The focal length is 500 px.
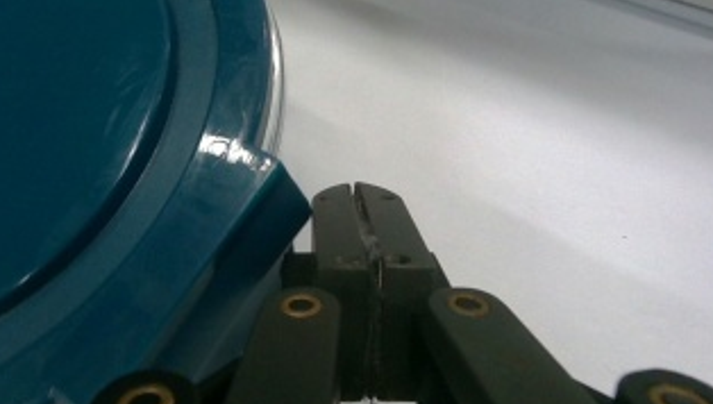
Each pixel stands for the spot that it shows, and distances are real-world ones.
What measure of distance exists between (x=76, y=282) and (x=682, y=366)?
0.467 ft

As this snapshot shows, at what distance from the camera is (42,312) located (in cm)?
8.0

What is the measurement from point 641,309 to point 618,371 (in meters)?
0.018

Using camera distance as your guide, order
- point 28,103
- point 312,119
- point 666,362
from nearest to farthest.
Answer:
point 28,103 < point 666,362 < point 312,119

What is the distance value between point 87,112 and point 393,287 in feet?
0.224

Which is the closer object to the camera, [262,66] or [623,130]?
[262,66]

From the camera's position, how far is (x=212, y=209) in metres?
0.075

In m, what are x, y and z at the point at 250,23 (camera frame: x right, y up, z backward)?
(-0.022, 0.038, -0.102)

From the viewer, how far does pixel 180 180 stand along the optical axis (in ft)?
0.292

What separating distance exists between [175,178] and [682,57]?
0.538 feet

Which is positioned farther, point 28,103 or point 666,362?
point 666,362

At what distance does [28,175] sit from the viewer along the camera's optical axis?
0.088 m

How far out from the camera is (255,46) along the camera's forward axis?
99mm

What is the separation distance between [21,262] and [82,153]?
0.074 feet

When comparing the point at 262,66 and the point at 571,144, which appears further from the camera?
the point at 571,144

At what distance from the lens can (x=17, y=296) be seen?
0.080 meters

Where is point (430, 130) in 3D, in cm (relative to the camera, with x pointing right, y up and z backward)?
(2.4, 2.4, -16.5)

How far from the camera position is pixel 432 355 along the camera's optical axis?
7.2 centimetres

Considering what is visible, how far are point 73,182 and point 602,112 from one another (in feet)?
0.499

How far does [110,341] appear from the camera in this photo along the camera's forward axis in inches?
2.75

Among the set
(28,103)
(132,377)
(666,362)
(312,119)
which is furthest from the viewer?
(312,119)

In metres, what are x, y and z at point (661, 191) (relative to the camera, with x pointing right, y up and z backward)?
(0.088, 0.003, -0.151)

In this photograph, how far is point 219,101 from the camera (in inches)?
3.74
